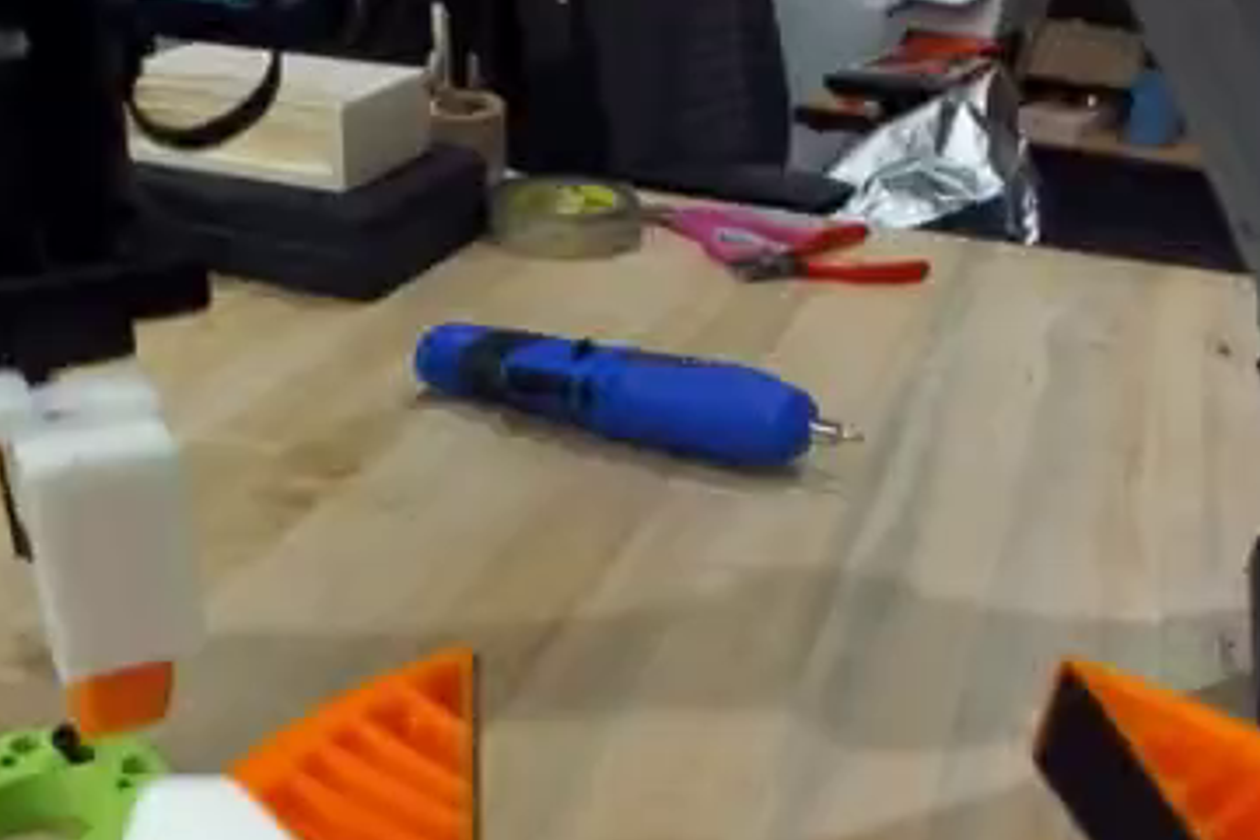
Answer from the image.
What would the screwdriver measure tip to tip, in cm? 22.0 centimeters
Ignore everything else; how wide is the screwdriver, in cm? 4.5 centimeters
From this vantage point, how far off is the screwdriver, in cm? 58.8 centimeters
